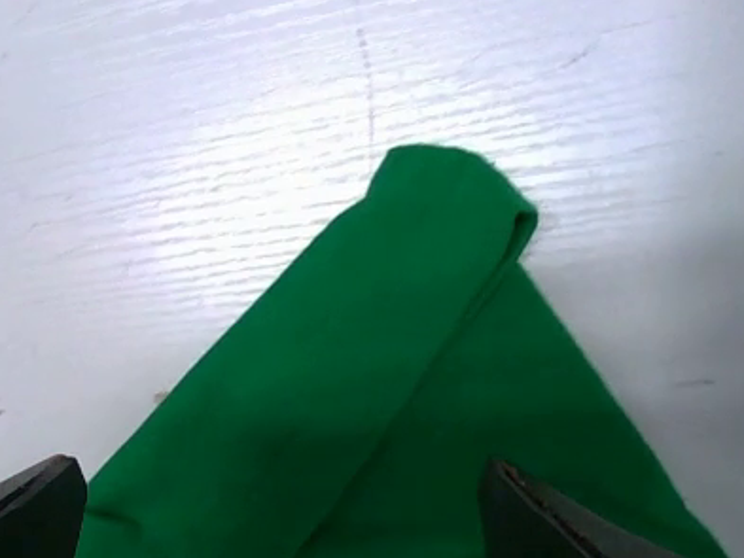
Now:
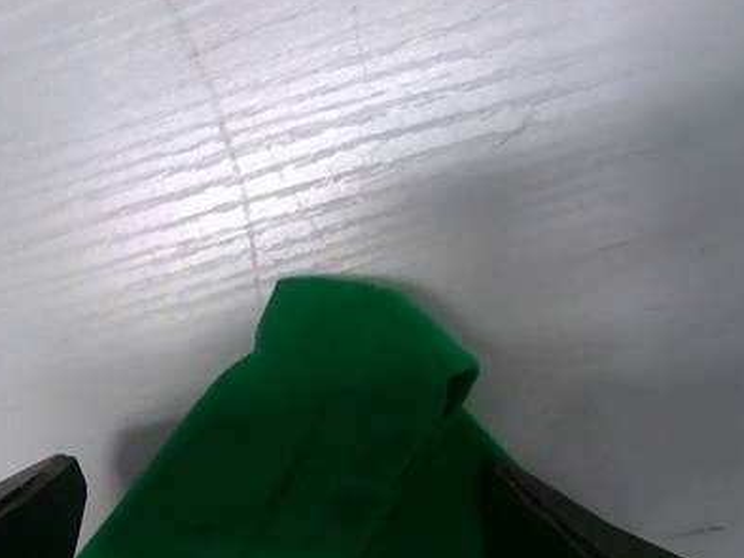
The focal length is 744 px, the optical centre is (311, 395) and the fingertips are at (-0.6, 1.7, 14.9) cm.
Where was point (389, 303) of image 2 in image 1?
[477, 162]
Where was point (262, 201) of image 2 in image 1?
[383, 92]
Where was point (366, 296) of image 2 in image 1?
[459, 157]
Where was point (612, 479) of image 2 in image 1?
[628, 331]
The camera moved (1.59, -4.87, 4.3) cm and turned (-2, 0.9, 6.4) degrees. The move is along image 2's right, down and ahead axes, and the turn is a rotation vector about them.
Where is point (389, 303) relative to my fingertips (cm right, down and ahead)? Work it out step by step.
Same point in image 1: (477, 162)
Lens distortion: small
With the camera's turn undone = (477, 162) rotated by (2, -0.9, -6.4) degrees = (438, 117)
Shift in y = 117 - 303 = -186 px
Pixels from centre = 117 - 395 = -278 px
Depth = (focal length * move down - pixels from centre * move ahead) / shift = (744 * (-4.87) - (-278) * 4.3) / (-186) = (-3623.28 - (-1195.4)) / (-186) = -2427.88 / (-186) = 13.1 cm
Right of the camera = (x - centre x) * depth / focal length = (389 - 311) * 13.1 / 744 = 1.4 cm
Down from the camera = (y - centre y) * depth / focal length = (303 - 395) * 13.1 / 744 = -1.6 cm
From the fingertips = (right, down, depth) - fingertips = (1.4, -1.6, 13.1) - (-0.6, 1.7, 14.9) = (2.0, -3.3, -1.8) cm
Would the fingertips close on that exact spot? no
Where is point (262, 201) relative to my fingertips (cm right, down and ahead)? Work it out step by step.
Same point in image 1: (383, 92)
Lens distortion: small
With the camera's turn undone = (383, 92) rotated by (2, -0.9, -6.4) degrees = (336, 56)
Shift in y = 56 - 201 = -145 px
Pixels from centre = 56 - 395 = -339 px
Depth = (focal length * move down - pixels from centre * move ahead) / shift = (744 * (-4.87) - (-339) * 4.3) / (-145) = (-3623.28 - (-1457.7)) / (-145) = -2165.58 / (-145) = 14.9 cm
Right of the camera = (x - centre x) * depth / focal length = (262 - 311) * 14.9 / 744 = -1.0 cm
Down from the camera = (y - centre y) * depth / focal length = (201 - 395) * 14.9 / 744 = -3.9 cm
From the fingertips = (right, down, depth) - fingertips = (-1.0, -3.9, 14.9) - (-0.6, 1.7, 14.9) = (-0.4, -5.6, 0.0) cm
Would the fingertips close on that exact spot? no
